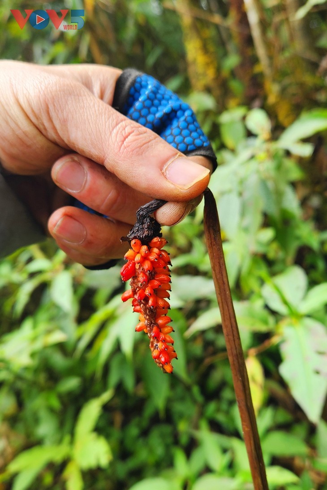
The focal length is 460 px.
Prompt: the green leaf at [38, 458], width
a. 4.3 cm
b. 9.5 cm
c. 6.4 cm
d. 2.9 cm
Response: d

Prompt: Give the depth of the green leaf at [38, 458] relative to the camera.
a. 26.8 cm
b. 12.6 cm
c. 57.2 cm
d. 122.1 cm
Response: c

